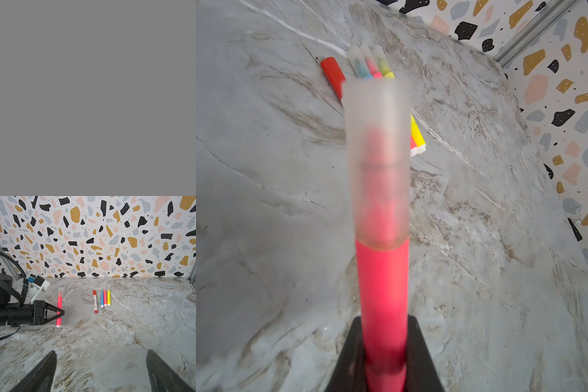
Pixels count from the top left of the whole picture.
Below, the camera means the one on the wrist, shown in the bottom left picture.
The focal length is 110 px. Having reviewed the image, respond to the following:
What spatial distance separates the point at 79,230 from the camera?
60.0cm

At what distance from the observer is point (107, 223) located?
55.1 cm

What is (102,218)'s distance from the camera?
0.544 meters

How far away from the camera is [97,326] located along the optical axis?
440 mm

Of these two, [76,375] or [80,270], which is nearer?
[76,375]

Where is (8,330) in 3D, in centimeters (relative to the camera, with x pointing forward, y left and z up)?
(49.6, 39.0, -14.7)

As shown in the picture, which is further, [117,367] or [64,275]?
[64,275]

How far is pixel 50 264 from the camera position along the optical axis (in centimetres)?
76.9

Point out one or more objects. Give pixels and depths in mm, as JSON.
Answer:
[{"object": "worktop", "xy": [150, 315], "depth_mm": 442}, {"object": "white-barrelled pen", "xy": [95, 301], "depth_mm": 528}, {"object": "yellow pen", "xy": [109, 298], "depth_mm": 533}]

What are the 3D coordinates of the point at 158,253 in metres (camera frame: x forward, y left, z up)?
(0.580, -0.327, 0.204)

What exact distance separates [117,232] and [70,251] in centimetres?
29.9

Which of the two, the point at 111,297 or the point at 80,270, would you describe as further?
the point at 80,270

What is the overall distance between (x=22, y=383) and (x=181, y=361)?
400 millimetres

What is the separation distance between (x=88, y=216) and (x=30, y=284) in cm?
42.3

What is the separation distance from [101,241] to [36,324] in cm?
50.0

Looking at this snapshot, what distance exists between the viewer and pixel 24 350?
41.3 cm

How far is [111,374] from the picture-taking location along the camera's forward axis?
12.43 inches

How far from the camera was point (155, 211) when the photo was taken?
481 millimetres
